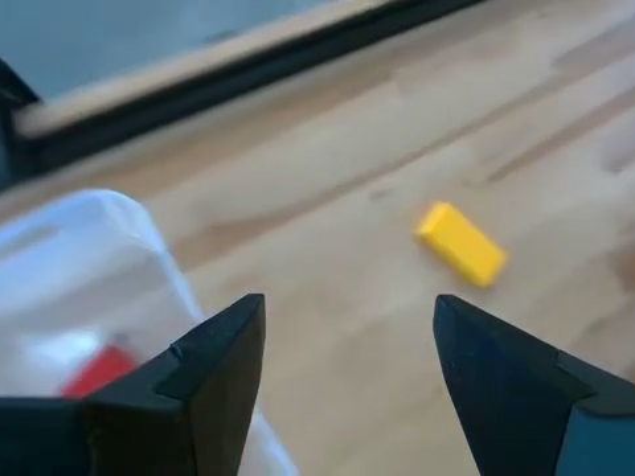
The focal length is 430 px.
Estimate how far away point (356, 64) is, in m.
0.332
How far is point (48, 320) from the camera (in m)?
0.260
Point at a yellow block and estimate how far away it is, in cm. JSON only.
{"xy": [449, 232], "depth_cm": 31.1}
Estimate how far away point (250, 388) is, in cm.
9.0
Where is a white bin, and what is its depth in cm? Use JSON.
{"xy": [64, 283], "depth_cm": 26.5}
